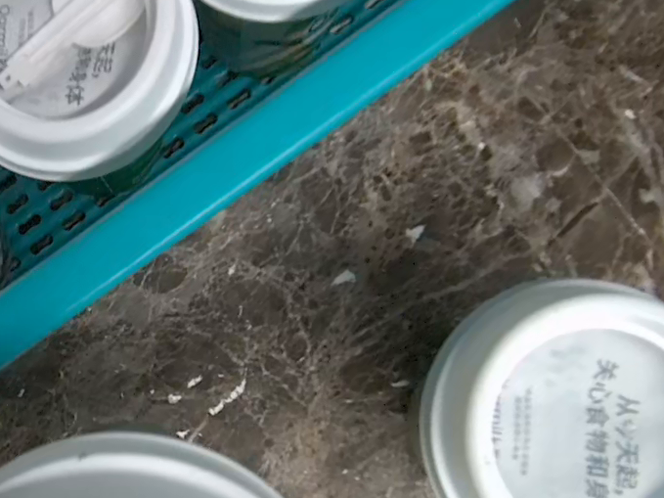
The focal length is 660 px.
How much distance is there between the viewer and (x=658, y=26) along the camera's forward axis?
28.8 cm

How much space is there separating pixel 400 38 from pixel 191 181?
52 millimetres

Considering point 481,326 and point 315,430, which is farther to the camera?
point 315,430

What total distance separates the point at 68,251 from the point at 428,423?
0.099m

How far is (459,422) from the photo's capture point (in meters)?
0.172

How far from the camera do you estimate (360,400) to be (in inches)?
9.59

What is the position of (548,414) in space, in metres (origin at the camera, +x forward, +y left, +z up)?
(0.179, -0.049, -0.038)

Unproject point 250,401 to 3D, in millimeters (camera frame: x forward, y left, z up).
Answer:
(237, 30, -51)

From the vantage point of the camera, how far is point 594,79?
0.280m

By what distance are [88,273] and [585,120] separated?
19.9 centimetres

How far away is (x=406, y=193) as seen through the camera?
0.262m

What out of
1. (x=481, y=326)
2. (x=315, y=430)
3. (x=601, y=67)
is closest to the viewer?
(x=481, y=326)

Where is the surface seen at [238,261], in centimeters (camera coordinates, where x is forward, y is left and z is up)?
(24.7, 3.6, -0.4)

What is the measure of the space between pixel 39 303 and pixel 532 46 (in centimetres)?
20.9

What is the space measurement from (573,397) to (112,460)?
0.130m

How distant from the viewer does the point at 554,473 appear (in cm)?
17.7

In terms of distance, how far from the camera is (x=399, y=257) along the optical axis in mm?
256

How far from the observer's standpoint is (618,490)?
0.180 m

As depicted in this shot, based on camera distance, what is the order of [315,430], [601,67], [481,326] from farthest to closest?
1. [601,67]
2. [315,430]
3. [481,326]

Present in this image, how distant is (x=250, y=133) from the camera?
5.80 inches

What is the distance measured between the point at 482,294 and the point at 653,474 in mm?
88

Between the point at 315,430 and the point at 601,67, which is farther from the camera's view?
the point at 601,67
